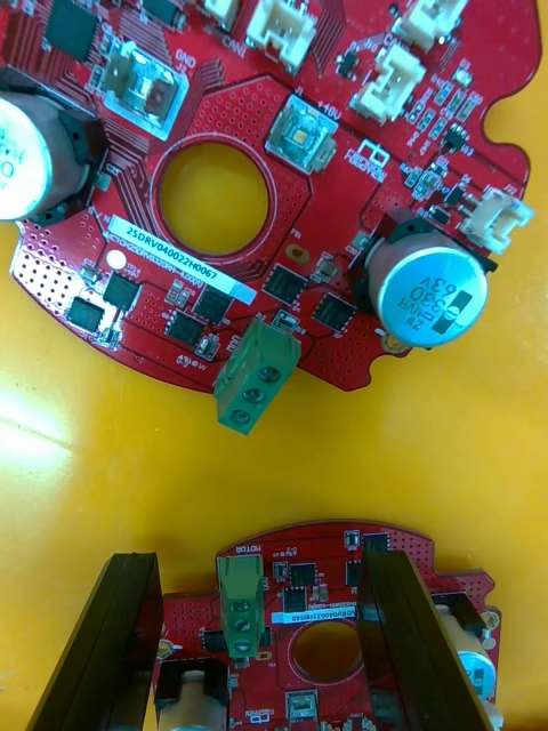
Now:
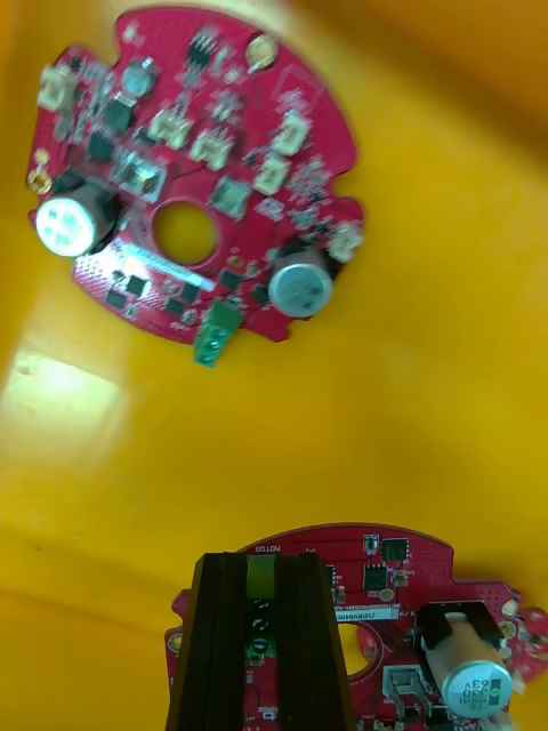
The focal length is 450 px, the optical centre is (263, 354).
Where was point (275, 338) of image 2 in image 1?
[345, 386]
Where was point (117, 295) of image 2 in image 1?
[87, 306]
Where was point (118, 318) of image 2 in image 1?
[87, 345]
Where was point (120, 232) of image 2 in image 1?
[100, 194]
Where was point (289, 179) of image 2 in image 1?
[413, 103]
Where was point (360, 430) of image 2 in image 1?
[453, 527]
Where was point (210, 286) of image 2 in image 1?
[248, 295]
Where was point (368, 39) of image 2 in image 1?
out of view
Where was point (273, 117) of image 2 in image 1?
out of view
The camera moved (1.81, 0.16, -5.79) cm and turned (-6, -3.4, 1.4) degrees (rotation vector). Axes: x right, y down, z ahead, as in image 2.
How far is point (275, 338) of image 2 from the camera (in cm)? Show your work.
Match in image 1: (345, 386)
Lens distortion: small
With the camera's turn undone = (345, 386) rotated by (6, 3.4, -1.4) degrees = (373, 337)
Disparity in x = 373 - 275 = 98 px
Pixels from centre = 373 - 263 = 110 px
Depth = (focal length * move right - pixels from centre * move ahead) / disparity = (450 * 1.81 - 110 * (-5.79)) / 98 = (814.5 - (-636.9)) / 98 = 1451.4 / 98 = 14.8 cm
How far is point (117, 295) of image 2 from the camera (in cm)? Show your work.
Match in image 1: (87, 306)
Lens distortion: small
With the camera's turn undone = (87, 306) rotated by (6, 3.4, -1.4) degrees = (113, 263)
Disparity in y = 263 - 295 = -32 px
Pixels from centre = 263 - 354 = -91 px
Depth = (focal length * move down - pixels from centre * move ahead) / disparity = (450 * 0.16 - (-91) * (-5.79)) / (-32) = (72 - 526.89) / (-32) = -454.89 / (-32) = 14.2 cm
